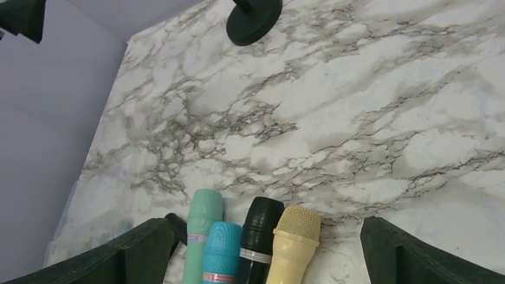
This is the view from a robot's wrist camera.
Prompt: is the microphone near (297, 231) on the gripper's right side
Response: Yes.

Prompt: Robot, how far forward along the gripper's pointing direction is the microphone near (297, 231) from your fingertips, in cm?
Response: 9.9

